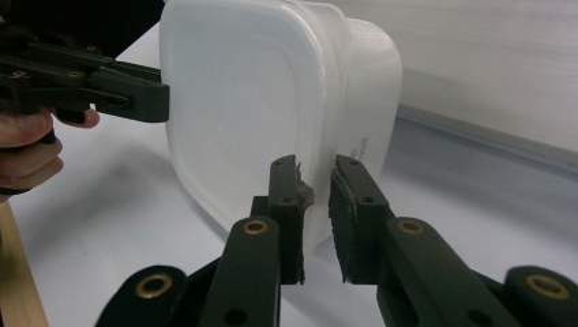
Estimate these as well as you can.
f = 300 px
what is distance of the spot at pixel <207, 115> to the camera
[a] 6.0 cm [b] 3.6 cm [c] 16.9 cm [d] 10.1 cm
[c] 16.9 cm
what is distance of the spot at pixel <17, 236> to the camera
[a] 60.0 cm [b] 125.7 cm [c] 28.6 cm [d] 263.5 cm
[c] 28.6 cm
what is distance of the spot at pixel <491, 123> to the camera
[a] 165.1 cm [b] 16.3 cm [c] 76.2 cm [d] 35.2 cm
[b] 16.3 cm
